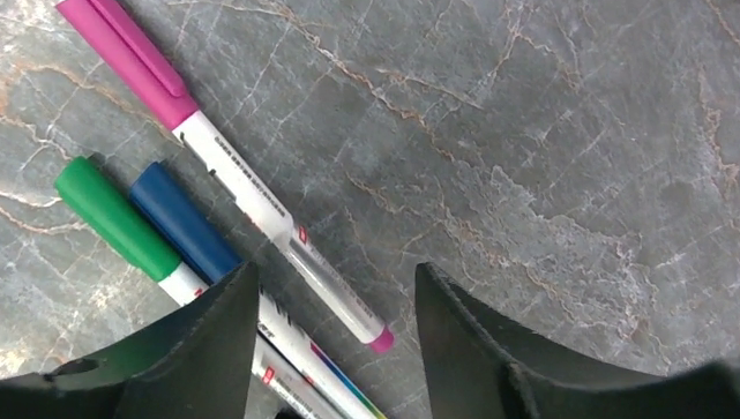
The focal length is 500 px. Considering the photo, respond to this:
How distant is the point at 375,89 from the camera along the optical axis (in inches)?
5.96

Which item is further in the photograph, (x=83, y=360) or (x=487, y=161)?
(x=487, y=161)

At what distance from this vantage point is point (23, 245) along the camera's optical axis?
0.144 m

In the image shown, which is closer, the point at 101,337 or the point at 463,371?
the point at 463,371

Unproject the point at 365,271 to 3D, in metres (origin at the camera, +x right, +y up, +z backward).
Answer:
(-0.002, -0.021, -0.171)

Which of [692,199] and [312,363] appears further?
[692,199]

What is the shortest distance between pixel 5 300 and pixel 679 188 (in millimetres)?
232

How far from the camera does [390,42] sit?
0.485ft

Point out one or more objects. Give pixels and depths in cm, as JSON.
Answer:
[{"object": "blue marker", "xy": [184, 219], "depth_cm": 14.1}, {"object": "pink marker", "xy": [201, 134], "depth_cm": 13.5}]

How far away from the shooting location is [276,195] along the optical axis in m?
0.156

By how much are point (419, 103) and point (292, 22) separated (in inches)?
1.77

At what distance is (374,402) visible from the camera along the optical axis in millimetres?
190

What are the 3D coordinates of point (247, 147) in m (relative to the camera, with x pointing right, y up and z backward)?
(-0.037, 0.019, -0.149)

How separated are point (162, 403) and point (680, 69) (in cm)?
18.3

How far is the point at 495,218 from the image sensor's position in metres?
0.174

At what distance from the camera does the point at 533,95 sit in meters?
0.163

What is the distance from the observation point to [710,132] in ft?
0.593

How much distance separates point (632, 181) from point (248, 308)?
0.140 meters
